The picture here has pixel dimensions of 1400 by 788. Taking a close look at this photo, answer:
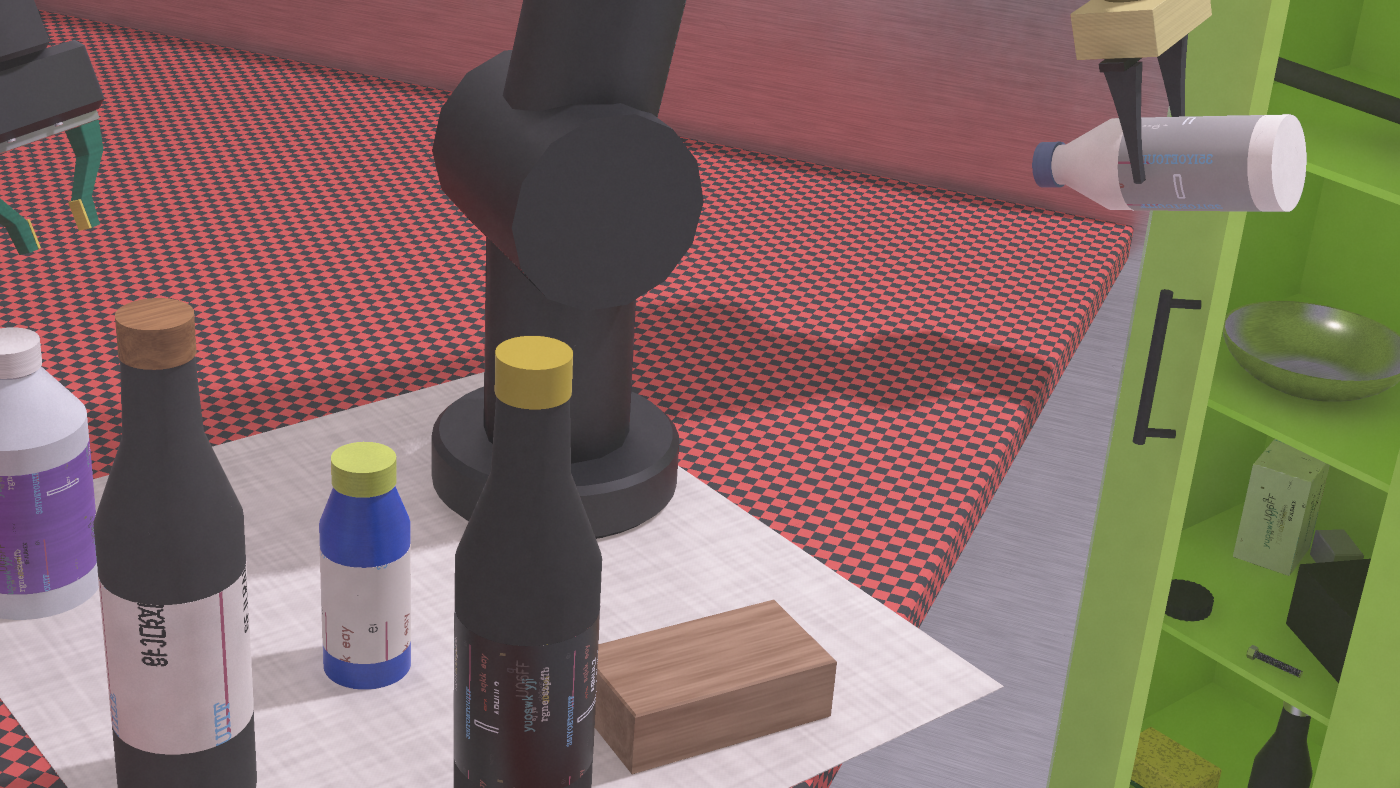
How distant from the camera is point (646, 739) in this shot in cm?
88.3

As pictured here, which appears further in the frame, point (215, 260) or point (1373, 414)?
point (1373, 414)

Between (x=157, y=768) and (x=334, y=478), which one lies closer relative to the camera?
(x=157, y=768)

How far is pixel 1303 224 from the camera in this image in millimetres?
2107

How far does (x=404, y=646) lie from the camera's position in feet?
3.078

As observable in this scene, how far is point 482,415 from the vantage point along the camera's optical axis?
111.8 centimetres

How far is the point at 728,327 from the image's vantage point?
1.330 meters

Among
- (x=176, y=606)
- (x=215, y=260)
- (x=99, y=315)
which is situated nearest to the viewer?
(x=176, y=606)

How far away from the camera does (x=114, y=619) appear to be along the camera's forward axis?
79.5 cm

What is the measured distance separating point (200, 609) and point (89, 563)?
0.714ft

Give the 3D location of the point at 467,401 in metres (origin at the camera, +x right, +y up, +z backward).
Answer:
(-0.136, -0.004, -1.132)

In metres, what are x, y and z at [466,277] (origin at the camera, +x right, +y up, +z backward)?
(-0.166, 0.083, -1.378)

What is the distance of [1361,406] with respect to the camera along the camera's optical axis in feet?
6.276

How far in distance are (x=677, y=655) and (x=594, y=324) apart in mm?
208

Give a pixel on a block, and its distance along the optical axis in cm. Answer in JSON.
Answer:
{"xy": [709, 685], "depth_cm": 89.8}

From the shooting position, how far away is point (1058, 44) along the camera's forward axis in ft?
4.964

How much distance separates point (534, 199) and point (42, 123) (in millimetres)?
327

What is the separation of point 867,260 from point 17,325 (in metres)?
0.603
